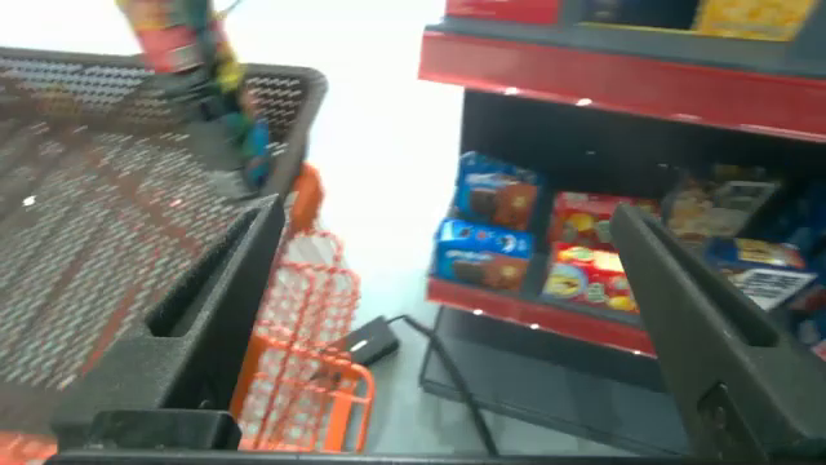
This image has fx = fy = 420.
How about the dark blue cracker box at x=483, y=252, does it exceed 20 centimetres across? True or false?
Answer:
False.
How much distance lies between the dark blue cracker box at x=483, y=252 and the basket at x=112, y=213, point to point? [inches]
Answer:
Approx. 16.4 inches.
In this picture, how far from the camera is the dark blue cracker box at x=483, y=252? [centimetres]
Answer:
Approx. 57.3 centimetres.
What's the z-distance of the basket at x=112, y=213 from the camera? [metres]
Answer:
Approx. 0.385 metres.
